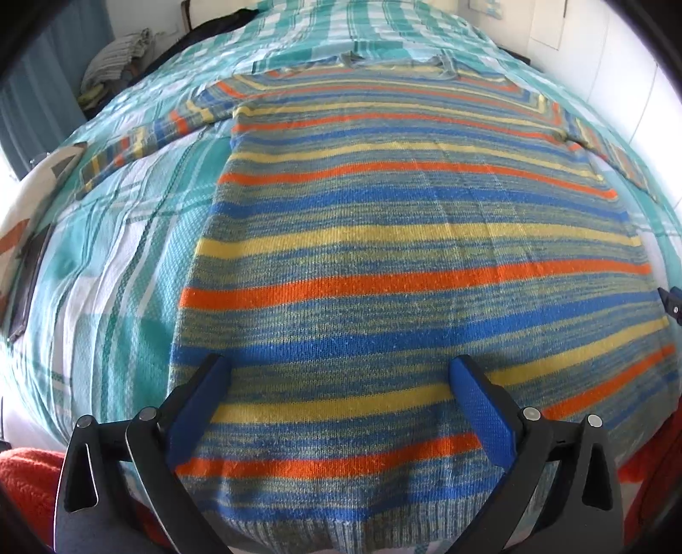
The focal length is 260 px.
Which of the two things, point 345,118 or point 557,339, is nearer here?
point 557,339

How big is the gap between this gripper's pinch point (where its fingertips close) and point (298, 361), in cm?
3.3

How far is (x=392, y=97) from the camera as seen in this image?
20.9cm

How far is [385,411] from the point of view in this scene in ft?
0.300

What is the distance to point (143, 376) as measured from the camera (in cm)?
9.8

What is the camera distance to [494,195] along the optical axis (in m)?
0.135

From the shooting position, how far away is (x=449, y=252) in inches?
4.63

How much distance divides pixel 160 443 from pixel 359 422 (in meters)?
0.071

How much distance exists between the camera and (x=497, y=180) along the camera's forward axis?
14.2 cm

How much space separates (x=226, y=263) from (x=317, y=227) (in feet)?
0.160

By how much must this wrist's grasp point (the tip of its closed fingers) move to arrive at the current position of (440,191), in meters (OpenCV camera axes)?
(0.060, -0.087, 0.007)

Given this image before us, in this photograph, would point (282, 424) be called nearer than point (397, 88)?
Yes

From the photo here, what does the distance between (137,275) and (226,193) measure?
0.247 feet

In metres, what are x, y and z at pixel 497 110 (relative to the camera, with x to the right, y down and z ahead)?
(0.179, -0.193, 0.205)

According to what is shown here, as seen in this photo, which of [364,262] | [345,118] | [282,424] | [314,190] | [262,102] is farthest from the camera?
[262,102]

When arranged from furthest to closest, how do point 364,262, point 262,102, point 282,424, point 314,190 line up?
point 262,102 > point 314,190 > point 364,262 > point 282,424

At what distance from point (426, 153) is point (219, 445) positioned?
0.204 m

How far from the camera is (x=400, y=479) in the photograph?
0.263ft

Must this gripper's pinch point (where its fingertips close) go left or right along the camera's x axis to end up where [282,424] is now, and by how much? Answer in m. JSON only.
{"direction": "left", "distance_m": 0.021}

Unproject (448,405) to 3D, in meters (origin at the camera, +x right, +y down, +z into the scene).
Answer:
(0.044, 0.049, 0.090)

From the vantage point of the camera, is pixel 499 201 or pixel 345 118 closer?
pixel 499 201

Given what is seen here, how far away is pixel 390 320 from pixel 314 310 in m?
0.032

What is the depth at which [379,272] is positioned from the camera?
11.5 centimetres

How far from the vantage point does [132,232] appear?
0.144 metres

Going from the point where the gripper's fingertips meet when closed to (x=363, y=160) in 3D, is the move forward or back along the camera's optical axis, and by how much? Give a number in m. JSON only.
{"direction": "forward", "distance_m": 0.025}

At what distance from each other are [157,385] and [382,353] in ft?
0.349

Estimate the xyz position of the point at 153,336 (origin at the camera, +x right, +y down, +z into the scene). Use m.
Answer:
(-0.093, 0.027, 0.108)
